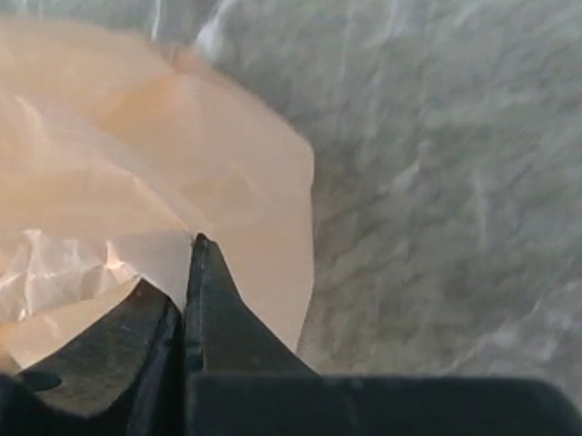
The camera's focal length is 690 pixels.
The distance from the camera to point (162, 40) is 29.7 cm.
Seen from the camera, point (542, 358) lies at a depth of 24.8 cm.
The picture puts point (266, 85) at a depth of 28.2 cm.
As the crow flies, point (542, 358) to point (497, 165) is 6.9 cm.
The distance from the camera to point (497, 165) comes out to 25.7 cm.
